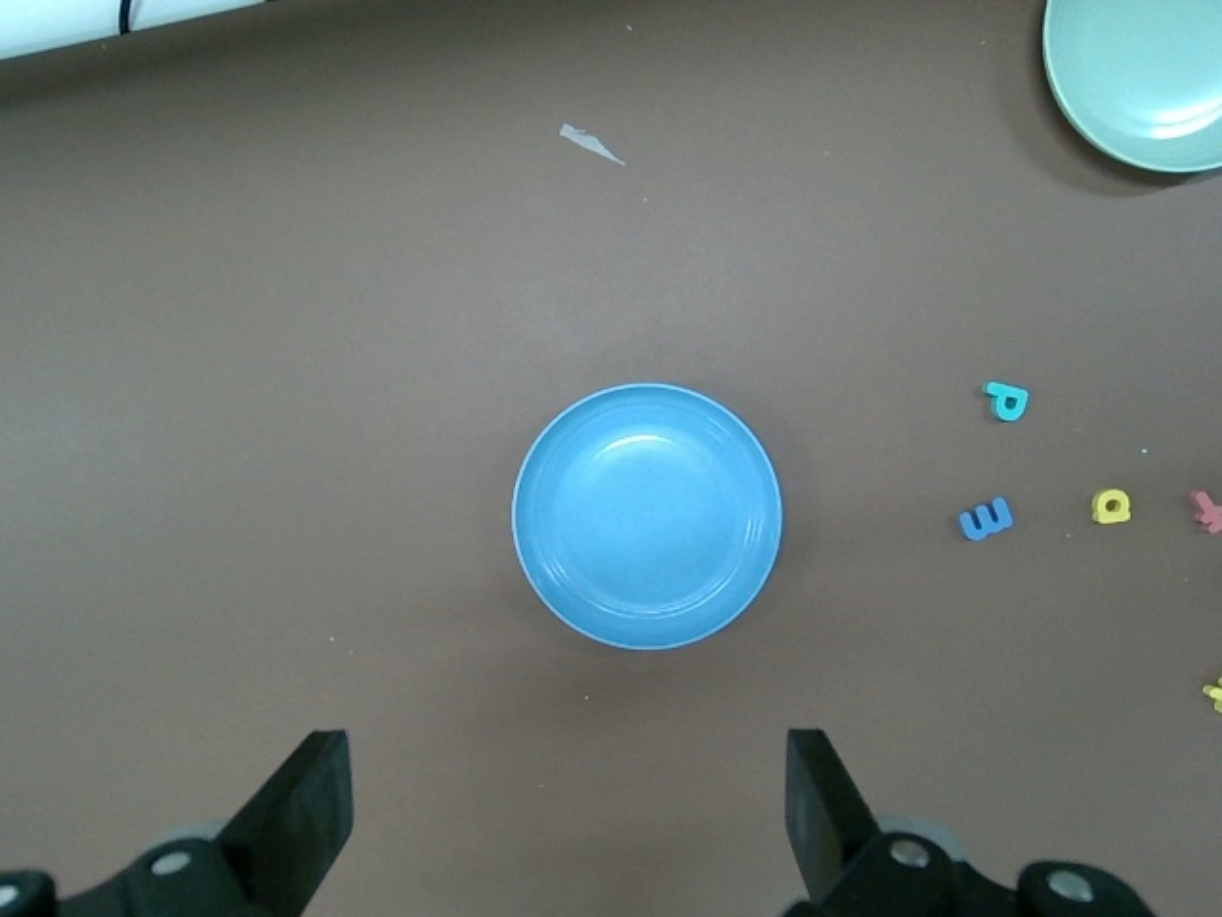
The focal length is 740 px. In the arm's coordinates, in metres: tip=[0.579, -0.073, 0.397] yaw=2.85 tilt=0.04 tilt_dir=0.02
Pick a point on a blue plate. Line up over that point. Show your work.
Blue plate: at (646, 497)
Where the gripper would land: (625, 496)
Error right in the picture ≈ 0.016 m
Error up in the picture ≈ 0.000 m
Picture right, in the arm's axes = (cos(yaw), sin(yaw)) = (cos(2.85), sin(2.85)) = (-0.958, 0.287)
Picture up, in the arm's axes = (-sin(yaw), cos(yaw)) = (-0.287, -0.958)
Move = error right × picture right + error up × picture up = 0.016 × (-0.958, 0.287) + 0.000 × (-0.287, -0.958) = (-0.015, 0.005) m
Goal = tip + move = (0.579, -0.073) + (-0.015, 0.005) = (0.564, -0.068) m
Distance to move = √((-0.015)² + 0.005²) = 0.016 m
Already lined up (within 0.02 m)? 0.016 < 0.02, so yes
